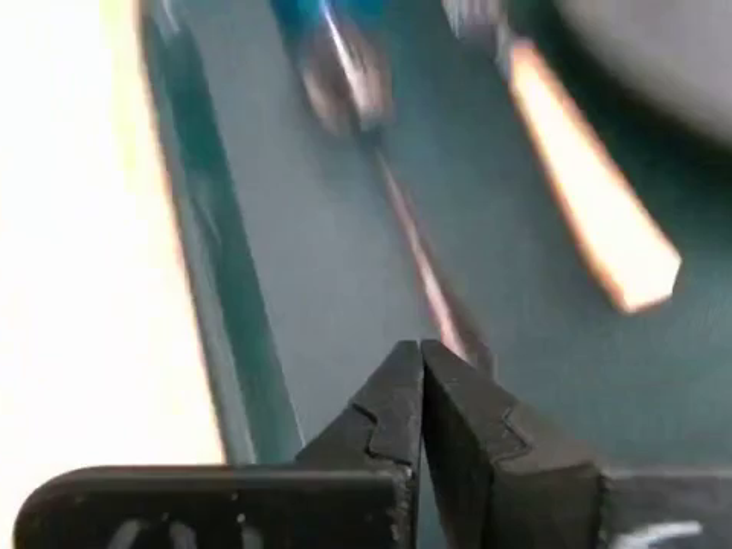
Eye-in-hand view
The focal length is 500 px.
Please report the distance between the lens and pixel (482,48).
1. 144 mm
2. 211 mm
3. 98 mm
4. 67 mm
2.

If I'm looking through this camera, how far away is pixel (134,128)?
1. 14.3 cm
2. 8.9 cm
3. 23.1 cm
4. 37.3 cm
3.

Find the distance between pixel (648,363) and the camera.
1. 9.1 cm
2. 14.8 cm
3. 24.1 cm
2.

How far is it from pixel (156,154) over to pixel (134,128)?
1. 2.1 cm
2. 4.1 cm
1.

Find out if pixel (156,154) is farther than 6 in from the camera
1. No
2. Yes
2.

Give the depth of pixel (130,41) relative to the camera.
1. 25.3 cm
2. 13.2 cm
1.

